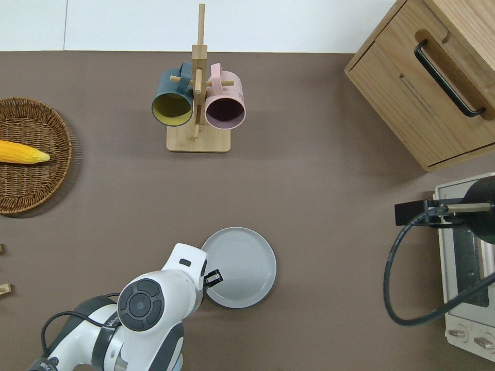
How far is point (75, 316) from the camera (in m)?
0.554
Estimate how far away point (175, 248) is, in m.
0.660
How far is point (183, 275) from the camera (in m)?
0.612
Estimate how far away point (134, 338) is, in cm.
49.7
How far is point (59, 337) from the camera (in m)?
0.528
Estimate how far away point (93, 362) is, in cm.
53.9
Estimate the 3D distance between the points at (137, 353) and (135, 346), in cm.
1.2
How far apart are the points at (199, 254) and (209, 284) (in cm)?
11.0
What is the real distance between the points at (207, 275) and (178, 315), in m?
0.196
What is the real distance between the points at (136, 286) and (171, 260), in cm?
14.4
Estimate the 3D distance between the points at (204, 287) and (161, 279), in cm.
18.9
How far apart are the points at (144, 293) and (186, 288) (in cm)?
10.3
